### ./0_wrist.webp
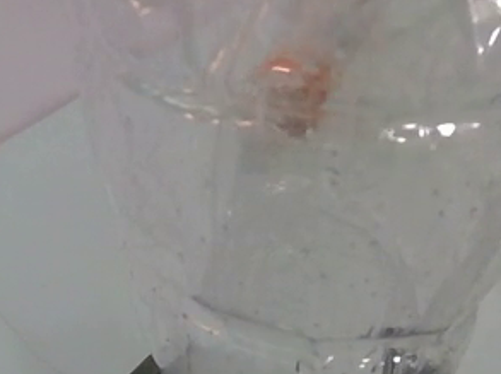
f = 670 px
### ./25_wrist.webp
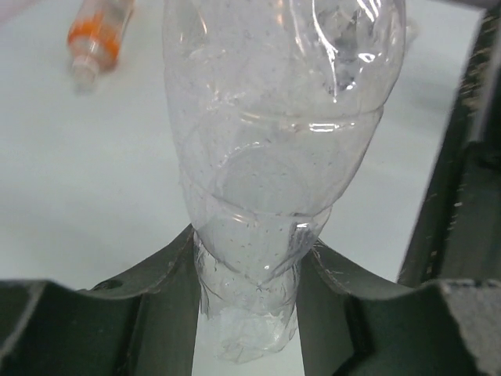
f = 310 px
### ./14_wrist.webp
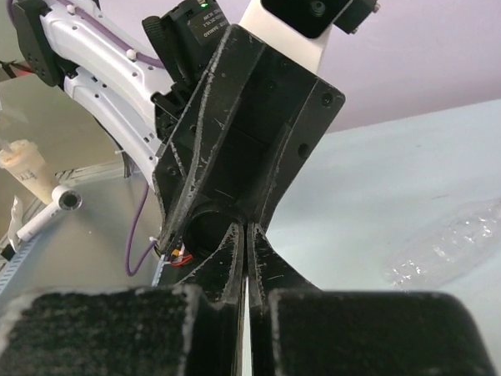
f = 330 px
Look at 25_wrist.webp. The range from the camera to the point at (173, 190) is 13.5 inches.
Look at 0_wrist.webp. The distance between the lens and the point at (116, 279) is 18.0 inches.
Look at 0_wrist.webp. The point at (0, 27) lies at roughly 24.5 inches from the camera.
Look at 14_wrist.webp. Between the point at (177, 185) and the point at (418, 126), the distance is 24.6 inches.
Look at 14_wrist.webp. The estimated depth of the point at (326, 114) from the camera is 7.5 inches.
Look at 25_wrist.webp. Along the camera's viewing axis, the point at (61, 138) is 15.1 inches out.
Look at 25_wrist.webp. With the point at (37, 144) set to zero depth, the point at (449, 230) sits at -2.6 inches.
